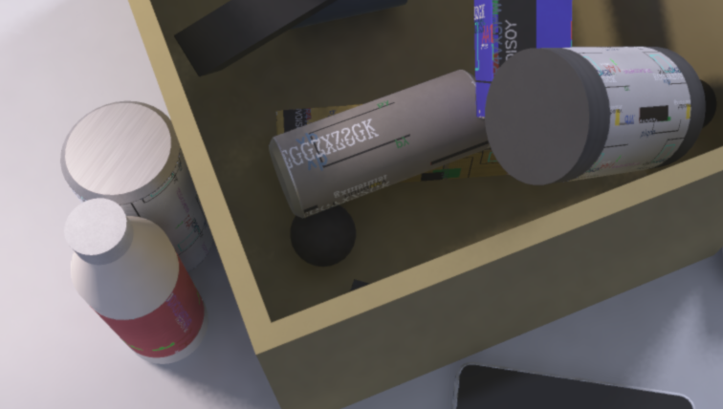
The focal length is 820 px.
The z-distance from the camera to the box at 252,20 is 50.9 centimeters.
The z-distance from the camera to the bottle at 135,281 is 41.5 centimeters.
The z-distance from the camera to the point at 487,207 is 56.1 centimeters.
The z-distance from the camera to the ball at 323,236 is 50.9 centimeters.
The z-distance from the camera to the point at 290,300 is 53.3 centimeters.
